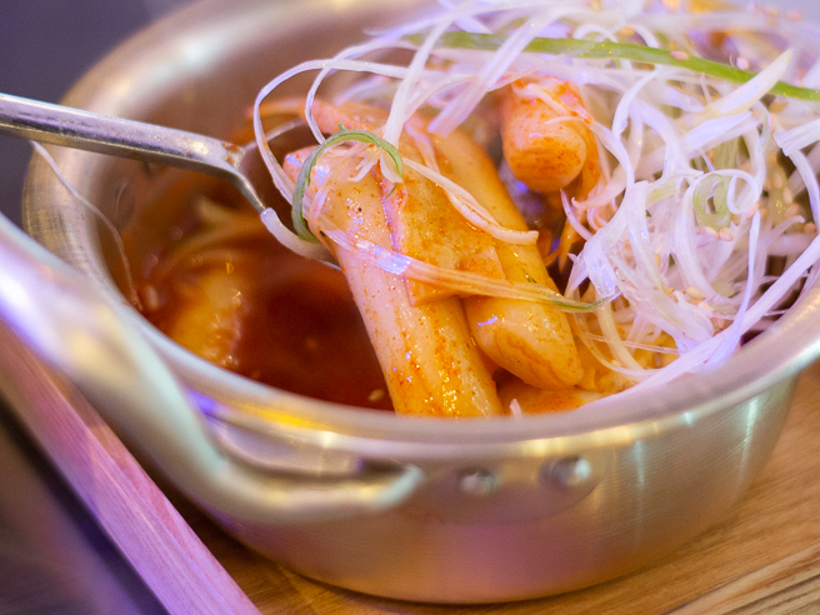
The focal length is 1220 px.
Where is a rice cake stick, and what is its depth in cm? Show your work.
Location: (391, 315)
Edge pixels: (306, 150), (466, 415)
Size in pixels = √((466 − 306)² + (415 − 150)²) = 310 px
Actual size ≈ 5.6 cm
Depth = focal length × actual size ÷ size in pixels = 1220 × 5.6 ÷ 310 = 22.0 cm
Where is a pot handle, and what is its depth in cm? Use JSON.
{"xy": [131, 374], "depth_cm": 16.1}
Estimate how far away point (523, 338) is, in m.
0.21
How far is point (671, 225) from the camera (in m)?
0.23
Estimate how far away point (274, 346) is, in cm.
25.2
